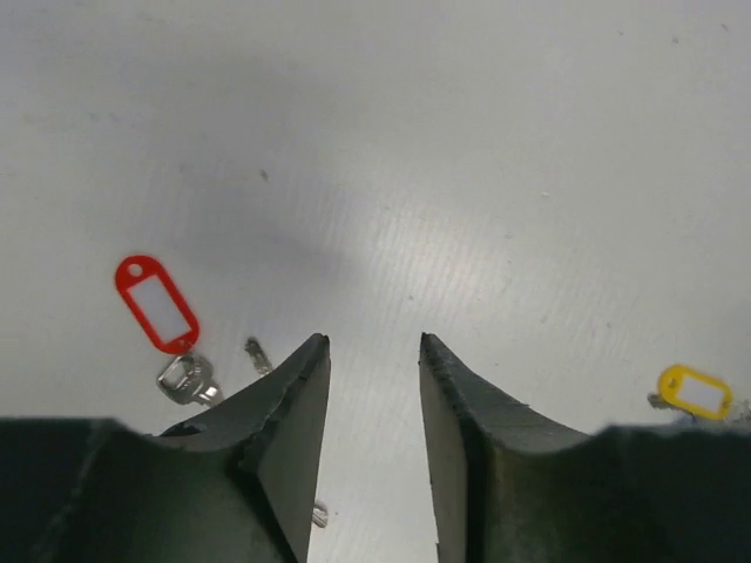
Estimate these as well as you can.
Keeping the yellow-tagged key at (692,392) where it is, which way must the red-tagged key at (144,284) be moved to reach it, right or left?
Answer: Right
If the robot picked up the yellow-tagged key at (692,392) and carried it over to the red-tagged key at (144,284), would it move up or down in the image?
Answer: Up
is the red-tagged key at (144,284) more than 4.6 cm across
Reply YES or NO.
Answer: NO
